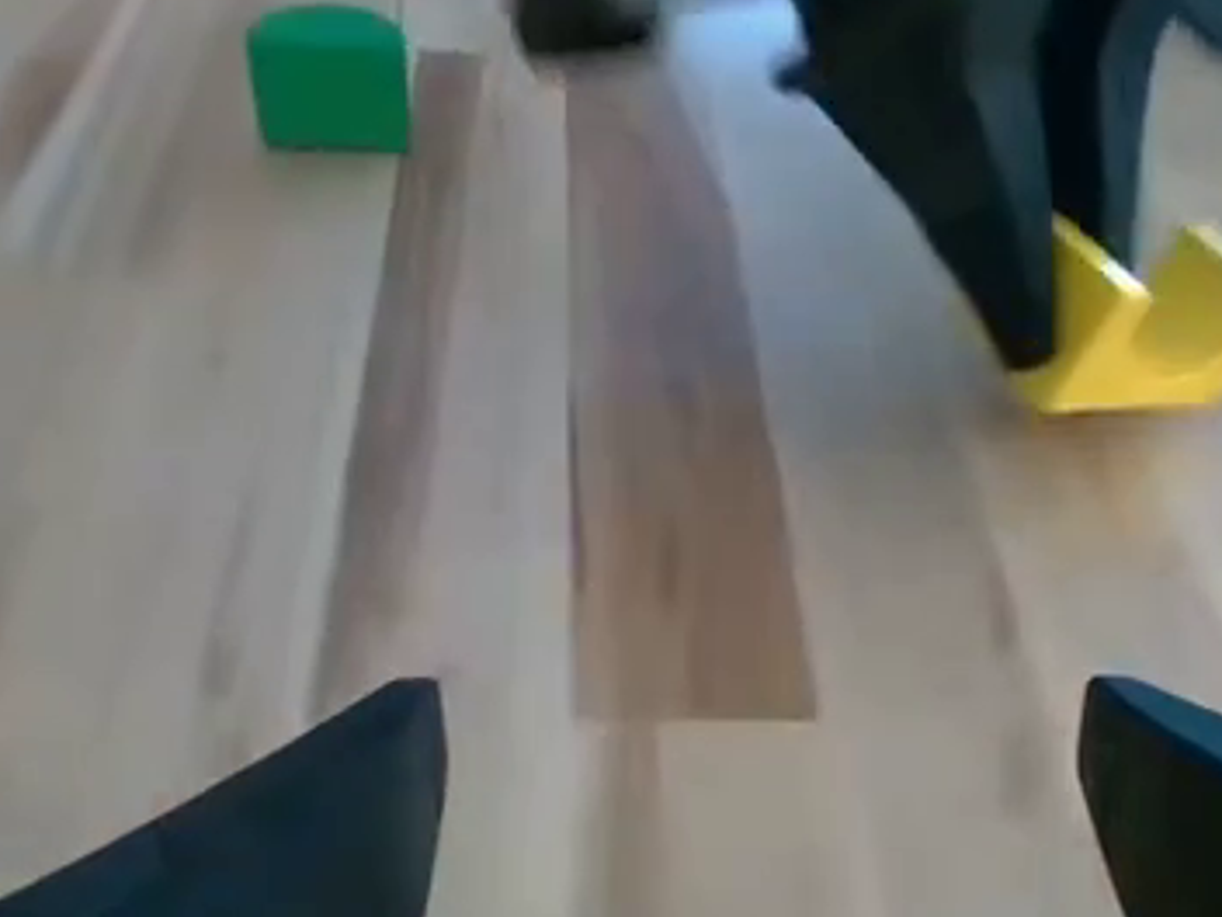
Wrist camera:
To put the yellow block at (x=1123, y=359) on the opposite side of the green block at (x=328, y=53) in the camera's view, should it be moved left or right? left
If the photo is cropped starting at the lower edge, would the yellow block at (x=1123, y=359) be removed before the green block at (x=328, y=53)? yes
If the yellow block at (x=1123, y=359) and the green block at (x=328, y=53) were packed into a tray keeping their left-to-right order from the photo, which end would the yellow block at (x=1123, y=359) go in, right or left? right
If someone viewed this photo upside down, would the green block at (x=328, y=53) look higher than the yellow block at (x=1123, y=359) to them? no
